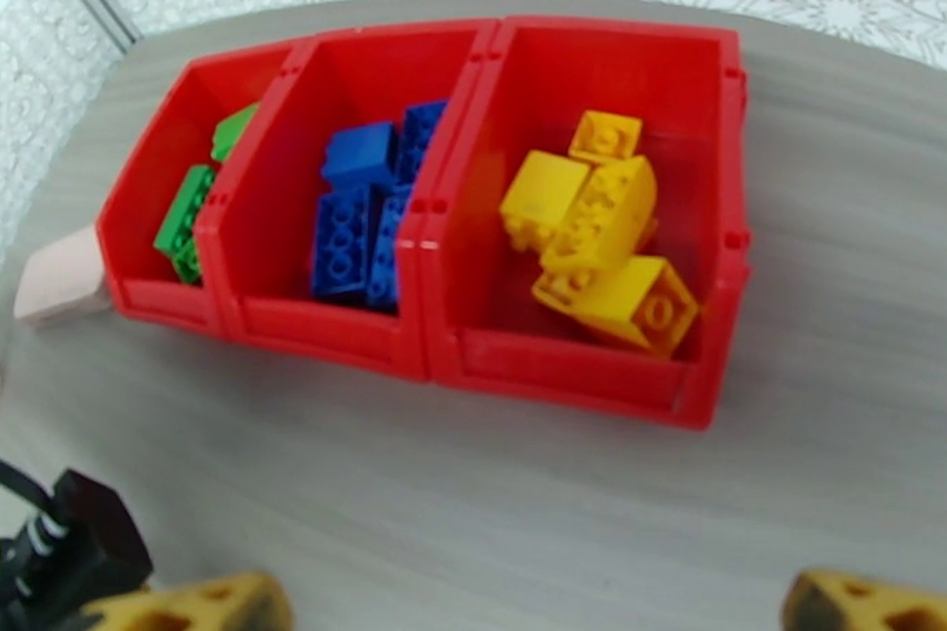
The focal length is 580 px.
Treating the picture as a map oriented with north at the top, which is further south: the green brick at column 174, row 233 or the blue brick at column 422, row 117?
the green brick
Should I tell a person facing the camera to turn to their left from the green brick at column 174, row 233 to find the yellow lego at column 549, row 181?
yes
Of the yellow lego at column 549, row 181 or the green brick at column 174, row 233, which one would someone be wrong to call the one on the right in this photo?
the green brick
